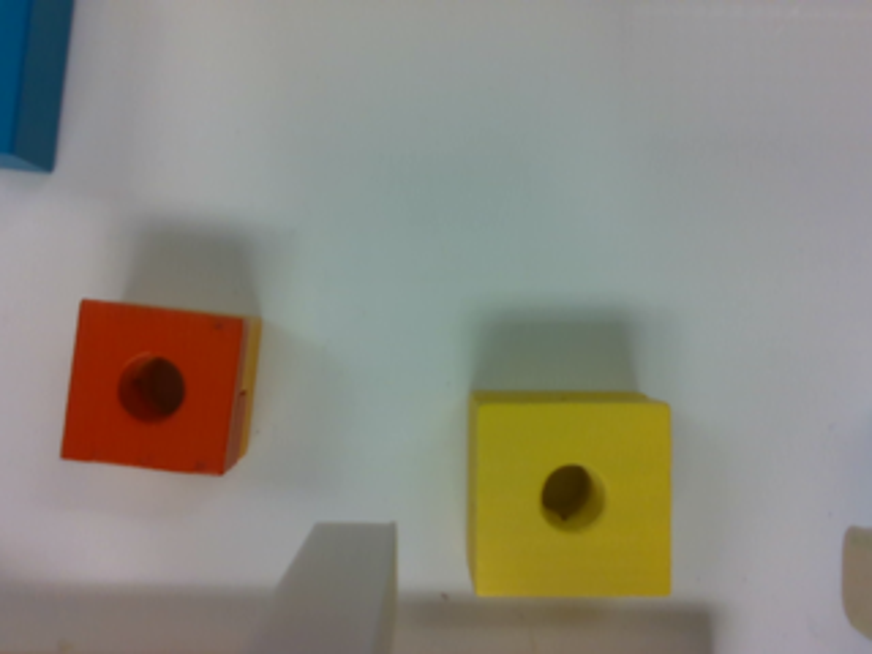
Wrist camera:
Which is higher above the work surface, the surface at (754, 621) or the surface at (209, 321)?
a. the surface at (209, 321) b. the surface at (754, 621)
a
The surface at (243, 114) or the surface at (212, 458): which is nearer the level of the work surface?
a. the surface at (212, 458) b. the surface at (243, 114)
b
